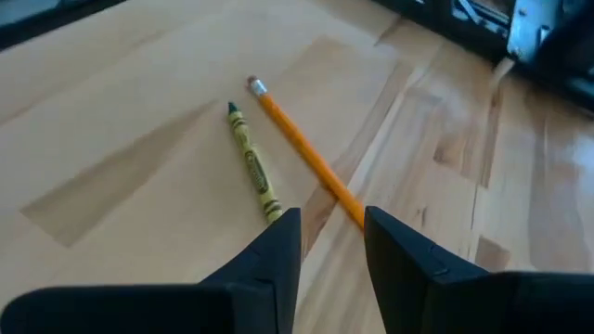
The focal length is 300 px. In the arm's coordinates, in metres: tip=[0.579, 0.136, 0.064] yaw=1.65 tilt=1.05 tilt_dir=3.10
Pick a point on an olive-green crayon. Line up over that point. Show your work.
Olive-green crayon: pixel (252, 166)
Going straight down, the gripper lands at: (298, 272)
Error right in the image ≈ -0.029 m
Error up in the image ≈ 0.056 m
Image right, in the arm's axes = (cos(yaw), sin(yaw)) = (cos(1.65), sin(1.65)) = (-0.079, 0.997)
Image up, in the arm's axes = (-sin(yaw), cos(yaw)) = (-0.997, -0.079)
Move = error right × image right + error up × image up = -0.029 × (-0.079, 0.997) + 0.056 × (-0.997, -0.079) = (-0.054, -0.033) m
Target = tip + move = (0.579, 0.136) + (-0.054, -0.033) = (0.525, 0.103) m
Distance to move = √((-0.054)² + (-0.033)²) = 0.063 m
Already lined up (within 0.02 m)? 0.063 ≥ 0.02, so no
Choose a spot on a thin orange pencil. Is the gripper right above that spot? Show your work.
Thin orange pencil: pixel (311, 156)
Going straight down, the gripper lands at: (298, 272)
Error right in the image ≈ 0.007 m
Error up in the image ≈ 0.071 m
Image right, in the arm's axes = (cos(yaw), sin(yaw)) = (cos(1.65), sin(1.65)) = (-0.079, 0.997)
Image up, in the arm's axes = (-sin(yaw), cos(yaw)) = (-0.997, -0.079)
Move = error right × image right + error up × image up = 0.007 × (-0.079, 0.997) + 0.071 × (-0.997, -0.079) = (-0.071, 0.001) m
Target = tip + move = (0.579, 0.136) + (-0.071, 0.001) = (0.508, 0.137) m
Distance to move = √((-0.071)² + 0.001²) = 0.071 m
Lined up (within 0.02 m)? 0.071 ≥ 0.02, so no
